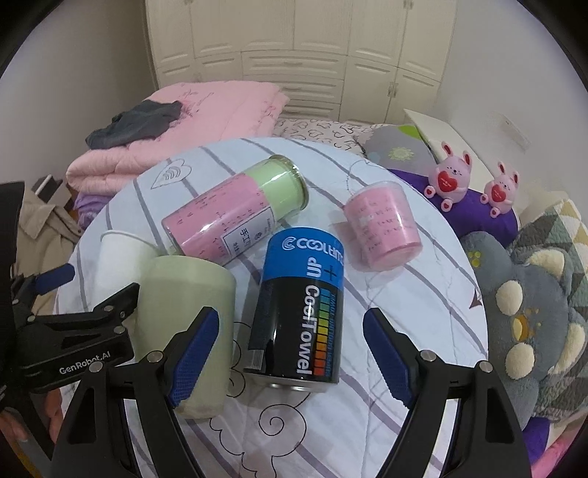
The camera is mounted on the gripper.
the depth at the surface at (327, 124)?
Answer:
49.3in
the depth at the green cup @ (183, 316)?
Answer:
4.8in
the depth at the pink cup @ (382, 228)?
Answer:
7.3in
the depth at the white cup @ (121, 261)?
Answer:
5.9in
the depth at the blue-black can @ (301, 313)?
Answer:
5.1in
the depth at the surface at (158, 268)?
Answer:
5.2in
